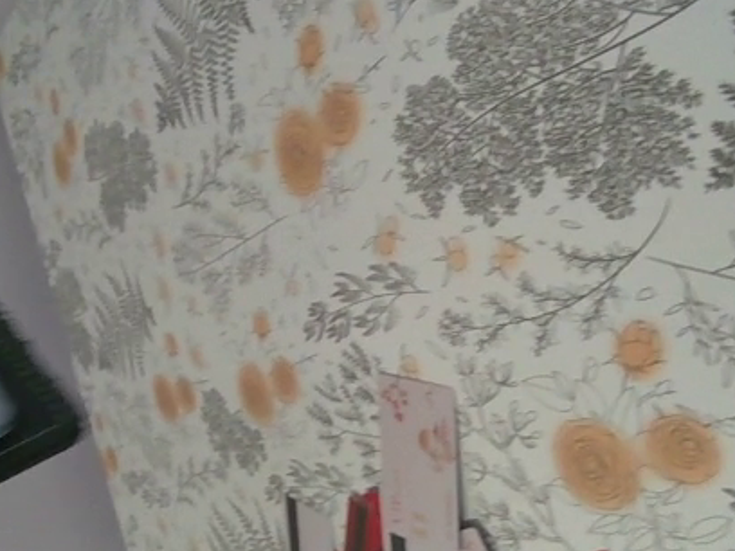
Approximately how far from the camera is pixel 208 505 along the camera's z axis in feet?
1.969

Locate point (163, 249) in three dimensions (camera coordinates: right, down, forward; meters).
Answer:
(-0.150, -0.019, 0.568)

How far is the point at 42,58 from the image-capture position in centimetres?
67.9

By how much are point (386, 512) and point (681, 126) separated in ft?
0.830

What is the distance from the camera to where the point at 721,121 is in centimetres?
24.7

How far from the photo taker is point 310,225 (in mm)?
425

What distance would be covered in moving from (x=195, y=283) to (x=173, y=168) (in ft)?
0.264

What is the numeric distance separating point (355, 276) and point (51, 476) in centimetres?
55.0

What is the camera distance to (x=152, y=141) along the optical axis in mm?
551

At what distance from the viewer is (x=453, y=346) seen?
35.9 centimetres

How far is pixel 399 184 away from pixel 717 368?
164 mm

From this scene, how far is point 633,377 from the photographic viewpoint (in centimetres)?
28.8

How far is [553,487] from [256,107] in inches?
10.28

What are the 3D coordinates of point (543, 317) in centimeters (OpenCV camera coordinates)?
(7.1, 1.7, 31.5)

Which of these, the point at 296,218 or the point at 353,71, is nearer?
the point at 353,71

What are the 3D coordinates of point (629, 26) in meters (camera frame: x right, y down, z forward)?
(0.088, -0.084, 0.264)

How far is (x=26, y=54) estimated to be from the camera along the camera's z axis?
2.324ft

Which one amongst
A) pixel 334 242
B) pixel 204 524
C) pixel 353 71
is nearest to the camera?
pixel 353 71

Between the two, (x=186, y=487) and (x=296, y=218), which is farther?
(x=186, y=487)

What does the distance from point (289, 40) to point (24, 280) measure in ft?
1.751

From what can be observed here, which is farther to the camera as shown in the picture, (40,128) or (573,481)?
(40,128)

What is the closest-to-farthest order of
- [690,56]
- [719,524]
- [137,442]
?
[690,56], [719,524], [137,442]

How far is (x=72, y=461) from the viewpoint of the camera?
31.89 inches
